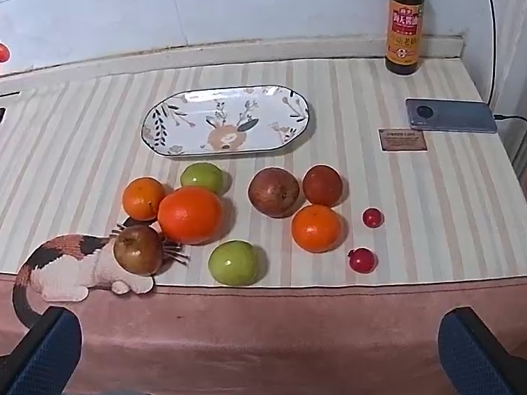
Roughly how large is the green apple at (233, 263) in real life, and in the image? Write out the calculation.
Physical size ≈ 5.9 cm
Edge pixels: (208, 263), (257, 263)
Apparent size = 257 - 208 = 49 px
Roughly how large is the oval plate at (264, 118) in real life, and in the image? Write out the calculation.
Physical size ≈ 27.9 cm
Edge pixels: (141, 126), (308, 116)
Apparent size = √((308 - 141)² + (126 - 116)²) = 167 px
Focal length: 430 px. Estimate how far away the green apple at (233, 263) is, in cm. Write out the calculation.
Depth = focal length · physical size / apparent size = 430 · 5.9 / 49 = 51.8 cm
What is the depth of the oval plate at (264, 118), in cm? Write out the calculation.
Depth = focal length · physical size / apparent size = 430 · 27.9 / 167 = 71.8 cm
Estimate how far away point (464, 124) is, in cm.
65.9
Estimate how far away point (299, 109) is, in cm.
69.5
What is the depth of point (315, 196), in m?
0.57
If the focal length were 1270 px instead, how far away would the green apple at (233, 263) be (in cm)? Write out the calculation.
Depth = focal length · physical size / apparent size = 1270 · 5.9 / 49 = 152.9 cm
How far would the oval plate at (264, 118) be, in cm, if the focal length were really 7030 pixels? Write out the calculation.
Depth = focal length · physical size / apparent size = 7030 · 27.9 / 167 = 1174.5 cm
